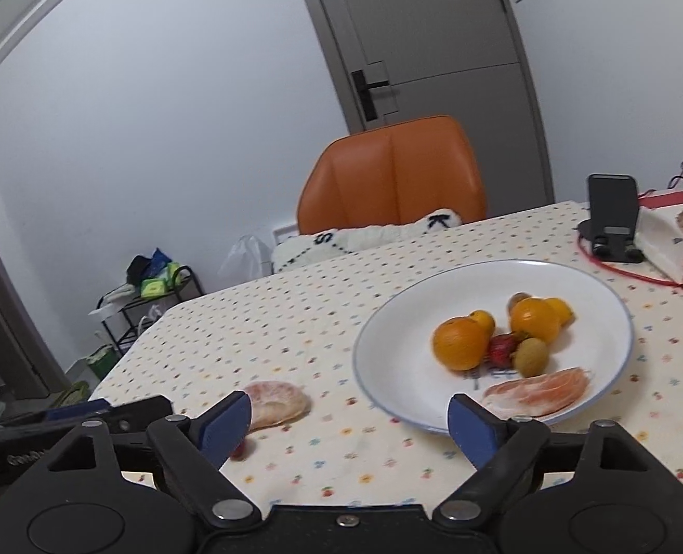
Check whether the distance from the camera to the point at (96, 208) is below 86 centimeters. Nope.
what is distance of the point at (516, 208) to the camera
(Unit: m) 1.723 meters.
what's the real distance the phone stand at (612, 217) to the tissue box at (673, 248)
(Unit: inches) 4.2 inches.
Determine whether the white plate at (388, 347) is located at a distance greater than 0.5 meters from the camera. Nope.
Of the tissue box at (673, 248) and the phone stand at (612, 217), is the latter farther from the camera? Yep.
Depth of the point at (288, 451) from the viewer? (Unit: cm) 26.1 centimeters.
